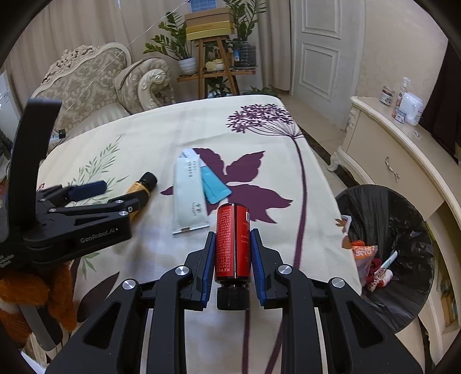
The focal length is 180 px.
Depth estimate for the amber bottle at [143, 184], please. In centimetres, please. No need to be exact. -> Depth: 18 cm.
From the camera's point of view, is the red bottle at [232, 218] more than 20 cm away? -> No.
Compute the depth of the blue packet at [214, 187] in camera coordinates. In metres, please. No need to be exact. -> Around 0.19 m.
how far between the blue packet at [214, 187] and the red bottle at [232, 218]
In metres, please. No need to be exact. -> They're about 0.08 m apart.
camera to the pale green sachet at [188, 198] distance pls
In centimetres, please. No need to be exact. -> It's about 17 cm away.
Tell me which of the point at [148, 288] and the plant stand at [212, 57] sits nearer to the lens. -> The point at [148, 288] is nearer.
